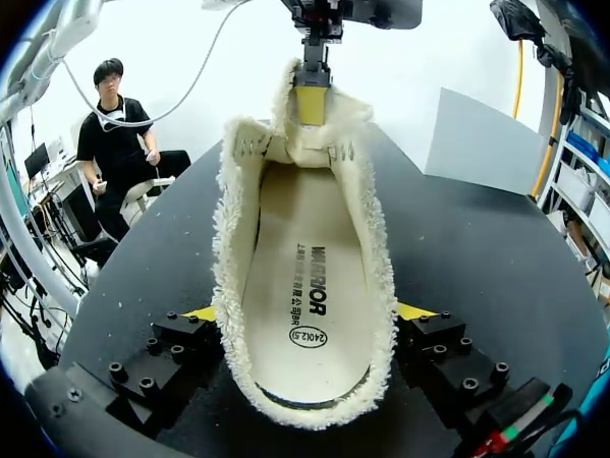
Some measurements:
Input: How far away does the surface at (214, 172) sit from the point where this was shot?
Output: 29.0cm.
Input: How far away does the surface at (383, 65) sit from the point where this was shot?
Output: 75.5cm.
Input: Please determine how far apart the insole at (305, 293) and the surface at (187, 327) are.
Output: 6.2cm.
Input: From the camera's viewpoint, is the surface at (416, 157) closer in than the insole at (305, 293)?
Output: No.
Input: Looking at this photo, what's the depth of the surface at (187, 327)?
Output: 6.9cm.
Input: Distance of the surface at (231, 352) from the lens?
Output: 6.7cm.
